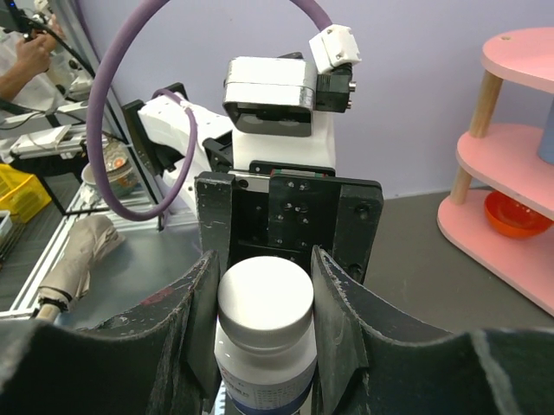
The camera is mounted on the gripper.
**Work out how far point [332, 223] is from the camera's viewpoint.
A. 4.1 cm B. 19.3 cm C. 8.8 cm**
B

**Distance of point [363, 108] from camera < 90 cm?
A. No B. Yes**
B

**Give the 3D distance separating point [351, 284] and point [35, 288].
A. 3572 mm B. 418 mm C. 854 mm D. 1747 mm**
C

